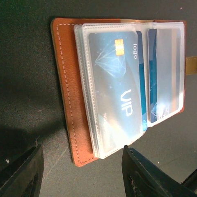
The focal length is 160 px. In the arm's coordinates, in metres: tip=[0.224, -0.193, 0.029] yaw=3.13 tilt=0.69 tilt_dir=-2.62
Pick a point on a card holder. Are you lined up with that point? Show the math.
Card holder: at (67, 94)
Where the gripper would land, going straight down: (63, 142)
Gap right in the image ≈ 0.000 m
Gap up in the image ≈ 0.035 m
Image right, in the arm's axes = (cos(yaw), sin(yaw)) = (cos(3.13), sin(3.13)) = (-1.000, 0.012)
Image up, in the arm's axes = (-sin(yaw), cos(yaw)) = (-0.012, -1.000)
Move = gap right × image right + gap up × image up = 0.000 × (-1.000, 0.012) + 0.035 × (-0.012, -1.000) = (0.000, -0.035) m
Goal = tip + move = (0.224, -0.193) + (0.000, -0.035) = (0.224, -0.228) m
Length of the move = √(0.000² + (-0.035)²) = 0.035 m
Lined up (within 0.02 m)? 0.035 ≥ 0.02, so no
